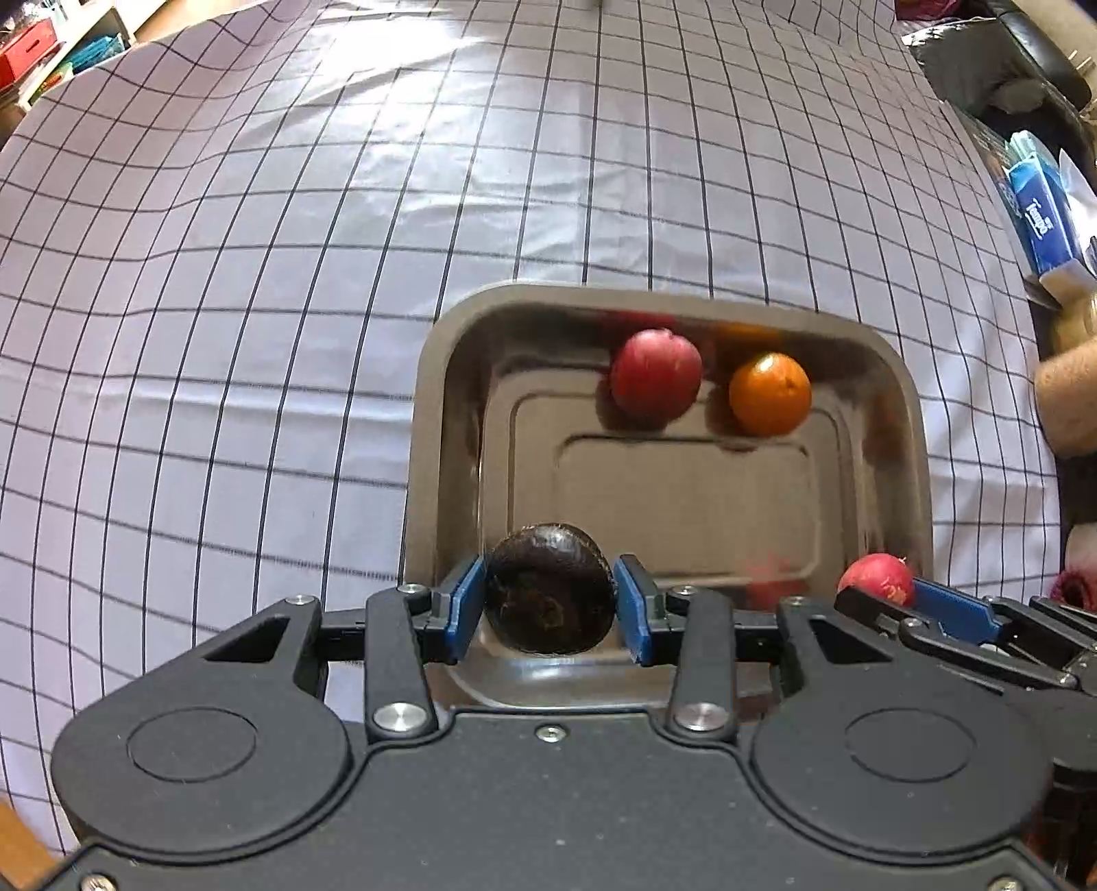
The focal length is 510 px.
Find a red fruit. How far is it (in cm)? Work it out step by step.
Location: (657, 369)
Endpoints: (640, 421), (670, 331)
Size in pixels = √((670 - 640)² + (421 - 331)²) = 95 px
Real size ≈ 4.2 cm
Depth = focal length · real size / size in pixels = 510 · 4.2 / 95 = 22.5 cm
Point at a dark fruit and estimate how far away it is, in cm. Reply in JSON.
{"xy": [550, 601], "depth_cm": 14.3}
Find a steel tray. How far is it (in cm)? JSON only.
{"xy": [520, 437], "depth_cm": 23.3}
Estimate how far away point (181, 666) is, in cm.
6.0
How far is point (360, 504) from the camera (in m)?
0.22
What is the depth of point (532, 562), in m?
0.14
